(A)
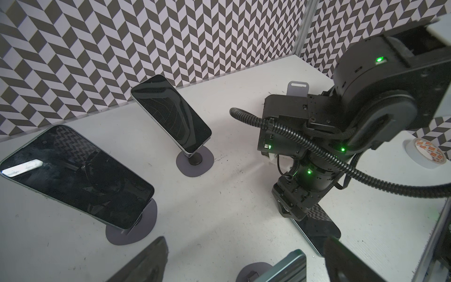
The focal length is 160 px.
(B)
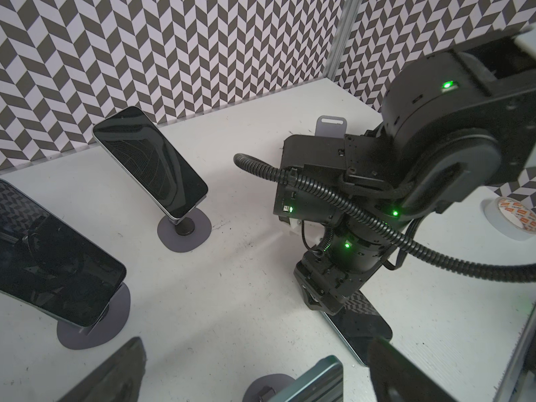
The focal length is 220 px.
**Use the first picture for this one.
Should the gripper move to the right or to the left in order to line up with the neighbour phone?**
Right.

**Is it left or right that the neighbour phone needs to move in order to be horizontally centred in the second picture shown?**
Left.

